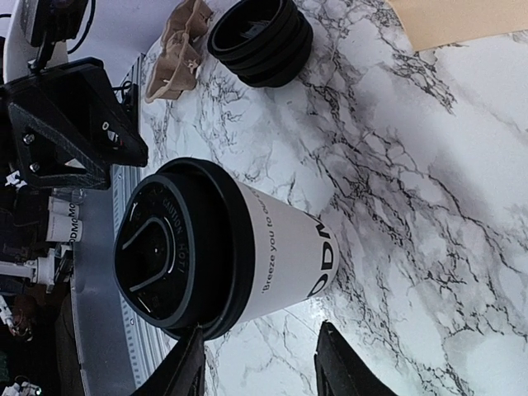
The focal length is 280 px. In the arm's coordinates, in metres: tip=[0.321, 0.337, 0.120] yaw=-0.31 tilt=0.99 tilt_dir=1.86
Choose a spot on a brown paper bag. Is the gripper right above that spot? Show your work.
Brown paper bag: pixel (433, 22)
Spot straight below the gripper: (364, 308)
Error right in the picture ≈ 0.093 m
Error up in the picture ≈ 0.174 m
Picture right, in the arm's axes = (cos(yaw), sin(yaw)) = (cos(-0.31), sin(-0.31)) = (0.952, -0.305)
Picture up, in the arm's axes = (-sin(yaw), cos(yaw)) = (0.305, 0.952)
Move = error right · picture right + error up · picture up = 0.093 · (0.952, -0.305) + 0.174 · (0.305, 0.952) = (0.142, 0.137) m
New position = tip + move = (0.321, 0.337) + (0.142, 0.137) = (0.463, 0.474) m
Distance to move = √(0.142² + 0.137²) = 0.197 m
Lined up (within 0.02 m)? 0.197 ≥ 0.02, so no
